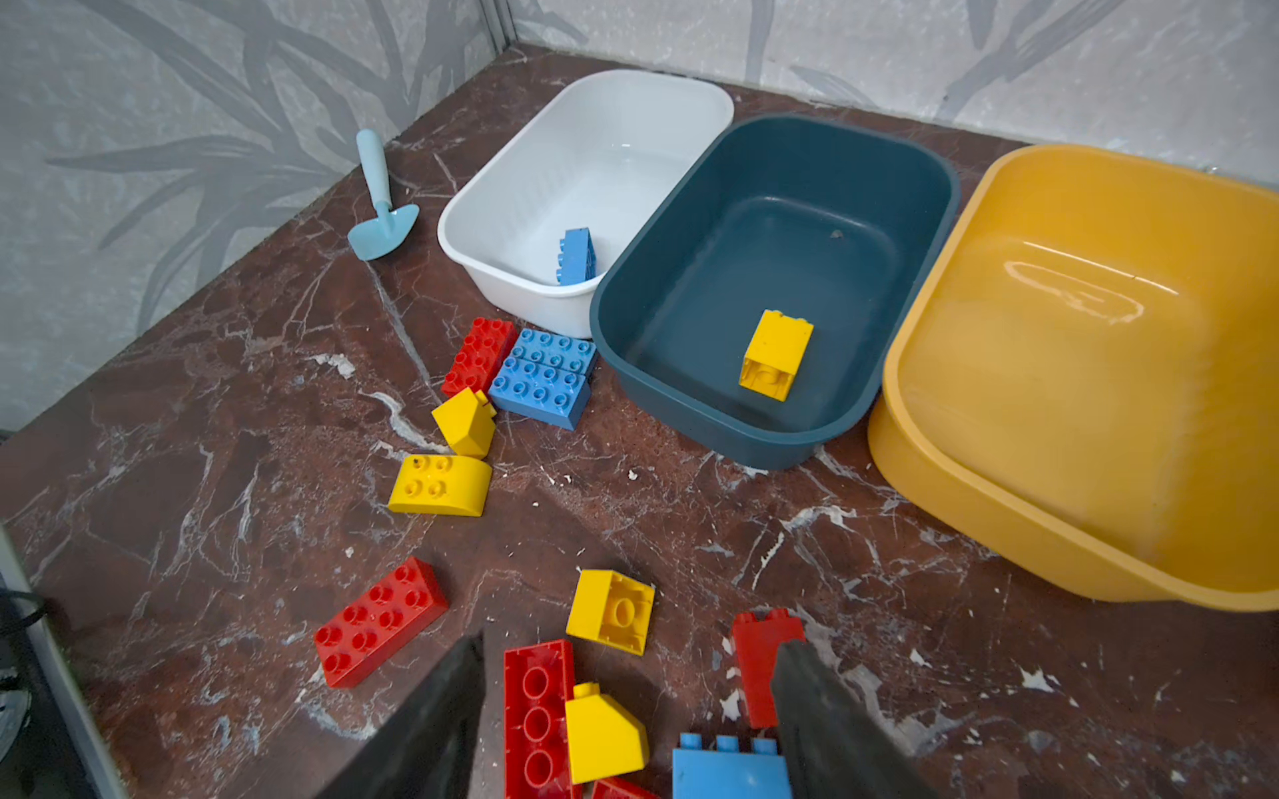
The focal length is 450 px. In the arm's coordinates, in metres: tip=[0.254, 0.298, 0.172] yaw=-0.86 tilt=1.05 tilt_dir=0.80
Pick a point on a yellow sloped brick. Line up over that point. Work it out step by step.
Yellow sloped brick: at (603, 733)
Going straight down, the gripper lands at: (669, 691)
Error right in the picture ≈ -0.028 m
Error up in the picture ≈ -0.016 m
Picture right, in the arm's axes = (cos(yaw), sin(yaw)) = (cos(-0.86), sin(-0.86)) = (0.652, -0.758)
Picture up, in the arm's axes = (-sin(yaw), cos(yaw)) = (0.758, 0.652)
Move = error right × picture right + error up × picture up = -0.028 × (0.652, -0.758) + (-0.016) × (0.758, 0.652) = (-0.030, 0.011) m
Target = tip + move = (0.254, 0.298) + (-0.030, 0.011) = (0.224, 0.309) m
Length of the move = √((-0.030)² + 0.011²) = 0.032 m
Lined up before the move (within 0.02 m)? 0.032 ≥ 0.02, so no
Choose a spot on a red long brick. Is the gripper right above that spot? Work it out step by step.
Red long brick: at (538, 720)
Going straight down, the gripper lands at: (669, 691)
Error right in the picture ≈ -0.063 m
Error up in the picture ≈ -0.010 m
Picture right, in the arm's axes = (cos(yaw), sin(yaw)) = (cos(-0.86), sin(-0.86)) = (0.652, -0.758)
Picture up, in the arm's axes = (-sin(yaw), cos(yaw)) = (0.758, 0.652)
Move = error right × picture right + error up × picture up = -0.063 × (0.652, -0.758) + (-0.010) × (0.758, 0.652) = (-0.049, 0.041) m
Target = tip + move = (0.254, 0.298) + (-0.049, 0.041) = (0.205, 0.339) m
Length of the move = √((-0.049)² + 0.041²) = 0.064 m
Lined up (within 0.02 m)? 0.064 ≥ 0.02, so no
